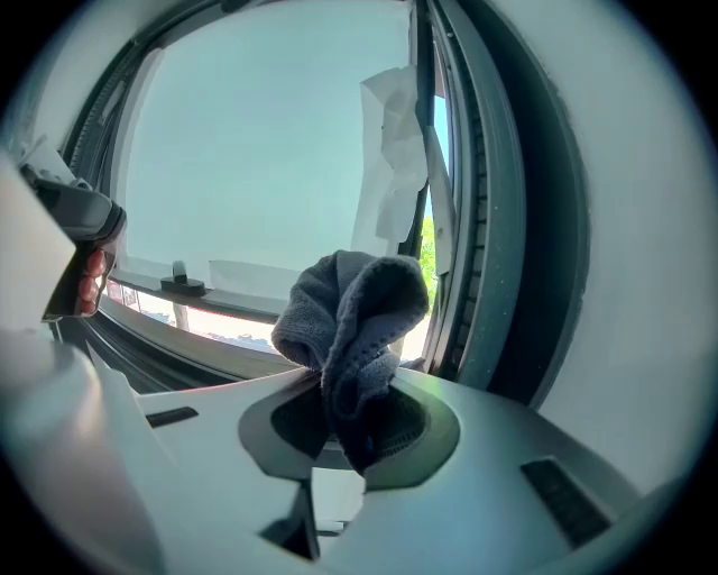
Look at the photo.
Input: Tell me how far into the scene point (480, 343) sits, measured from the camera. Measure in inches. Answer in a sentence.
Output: The camera sees point (480, 343) at a depth of 3.0 in.
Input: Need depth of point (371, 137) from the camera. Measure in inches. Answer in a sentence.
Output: Measured from the camera, point (371, 137) is 7.4 in away.
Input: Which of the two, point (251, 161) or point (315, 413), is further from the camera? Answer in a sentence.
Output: Of point (251, 161) and point (315, 413), the more distant from the viewpoint is point (251, 161).
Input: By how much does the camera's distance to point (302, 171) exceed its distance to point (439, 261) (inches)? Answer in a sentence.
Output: Along the viewing axis, point (302, 171) lies beyond point (439, 261) by 2.9 in.
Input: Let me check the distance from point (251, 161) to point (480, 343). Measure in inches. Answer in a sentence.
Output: A string stretched from point (251, 161) to point (480, 343) would measure 14.1 in.
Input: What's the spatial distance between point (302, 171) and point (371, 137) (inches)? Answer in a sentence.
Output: From point (302, 171) to point (371, 137) it is 4.4 in.
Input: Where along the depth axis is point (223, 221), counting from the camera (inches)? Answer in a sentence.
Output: Seen from the camera, point (223, 221) lies at a depth of 9.4 in.
